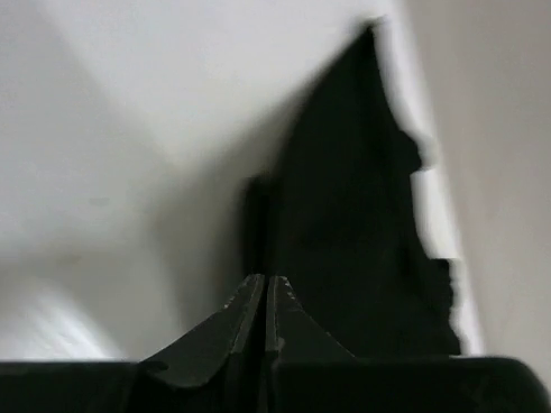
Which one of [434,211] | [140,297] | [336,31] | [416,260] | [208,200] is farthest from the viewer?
[434,211]

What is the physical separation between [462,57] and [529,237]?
9.78 inches

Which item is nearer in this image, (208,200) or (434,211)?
(208,200)

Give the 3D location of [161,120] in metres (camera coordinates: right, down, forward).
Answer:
(-0.049, -0.037, 0.191)

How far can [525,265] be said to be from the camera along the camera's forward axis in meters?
0.575

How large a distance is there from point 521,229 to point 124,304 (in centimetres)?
51.9

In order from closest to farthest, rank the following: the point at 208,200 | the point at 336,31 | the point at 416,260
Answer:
the point at 208,200 < the point at 336,31 < the point at 416,260

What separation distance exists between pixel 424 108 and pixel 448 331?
0.805ft

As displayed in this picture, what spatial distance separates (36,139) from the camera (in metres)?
0.151

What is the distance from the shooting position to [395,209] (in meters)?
0.381

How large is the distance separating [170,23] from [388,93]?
22.1 cm

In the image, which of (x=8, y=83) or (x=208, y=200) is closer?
(x=8, y=83)

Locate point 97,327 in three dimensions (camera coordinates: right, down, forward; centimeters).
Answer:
(-6.9, 4.7, 16.6)

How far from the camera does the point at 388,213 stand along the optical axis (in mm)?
369

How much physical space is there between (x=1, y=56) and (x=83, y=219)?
0.059 m

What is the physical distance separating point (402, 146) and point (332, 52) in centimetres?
12.4

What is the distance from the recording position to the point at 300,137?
273 millimetres

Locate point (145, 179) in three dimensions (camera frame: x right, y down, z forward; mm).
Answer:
(-55, -11, 185)

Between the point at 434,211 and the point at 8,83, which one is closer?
the point at 8,83

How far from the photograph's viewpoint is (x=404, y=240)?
0.394 meters

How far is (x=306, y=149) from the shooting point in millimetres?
278

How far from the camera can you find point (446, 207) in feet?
1.655

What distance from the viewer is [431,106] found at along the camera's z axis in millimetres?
459
